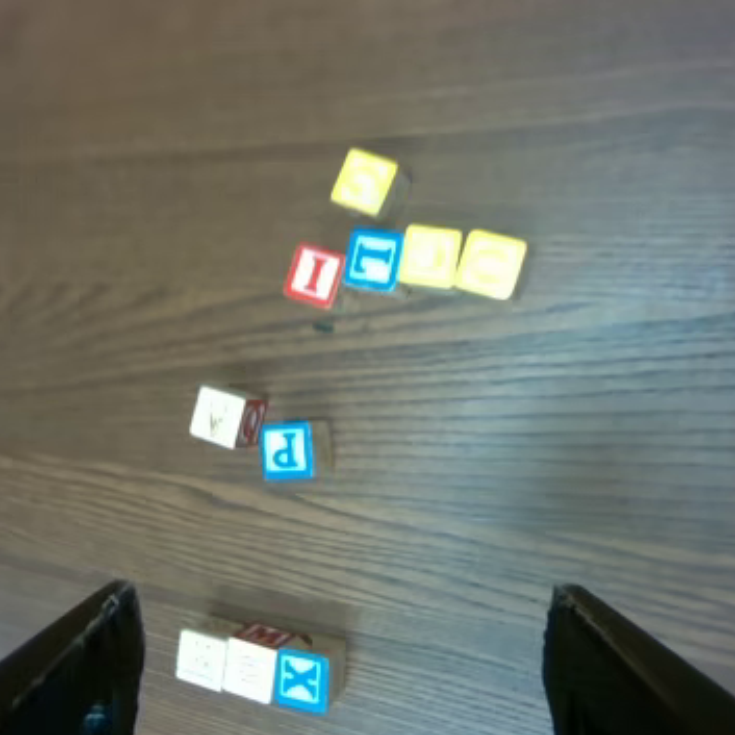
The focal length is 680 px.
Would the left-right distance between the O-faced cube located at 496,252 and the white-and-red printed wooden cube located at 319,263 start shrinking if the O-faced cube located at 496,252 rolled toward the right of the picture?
no
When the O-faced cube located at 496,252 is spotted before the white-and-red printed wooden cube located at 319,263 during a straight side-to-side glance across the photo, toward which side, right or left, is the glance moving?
left
